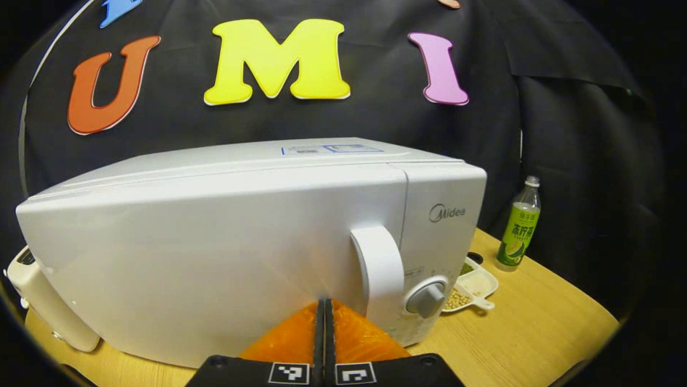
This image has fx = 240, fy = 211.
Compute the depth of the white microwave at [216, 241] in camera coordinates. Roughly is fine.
I'd say 0.10 metres.

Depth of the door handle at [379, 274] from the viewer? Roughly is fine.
It's about 0.11 metres away.

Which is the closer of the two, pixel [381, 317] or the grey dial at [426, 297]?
Closer: pixel [381, 317]

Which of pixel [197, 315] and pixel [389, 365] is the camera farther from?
It's pixel [197, 315].

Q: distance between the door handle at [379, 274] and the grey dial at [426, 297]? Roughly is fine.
My estimate is 0.08 metres.

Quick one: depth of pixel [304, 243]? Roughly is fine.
Roughly 0.12 metres from the viewpoint.

